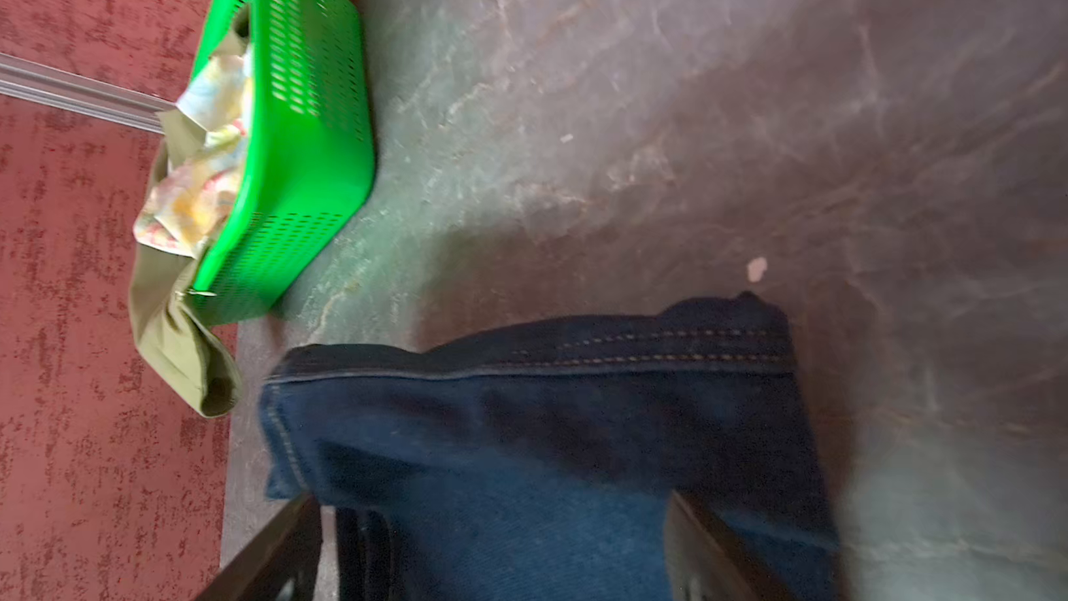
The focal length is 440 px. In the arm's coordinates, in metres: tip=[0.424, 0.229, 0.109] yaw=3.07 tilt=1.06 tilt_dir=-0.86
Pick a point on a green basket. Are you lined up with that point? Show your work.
Green basket: pixel (308, 153)
Spot straight below the gripper: (632, 472)
Gap right in the image ≈ -0.207 m
Gap up in the image ≈ 0.156 m
Image right, in the arm's axes = (cos(yaw), sin(yaw)) = (cos(3.07), sin(3.07)) = (-0.997, 0.072)
Image up, in the arm's axes = (-sin(yaw), cos(yaw)) = (-0.072, -0.997)
Move = gap right · image right + gap up · image up = -0.207 · (-0.997, 0.072) + 0.156 · (-0.072, -0.997) = (0.195, -0.170) m
Goal = tip + move = (0.424, 0.229) + (0.195, -0.170) = (0.619, 0.059) m
Length of the move = √(0.195² + (-0.170)²) = 0.259 m
Lined up (within 0.02 m)? 0.259 ≥ 0.02, so no
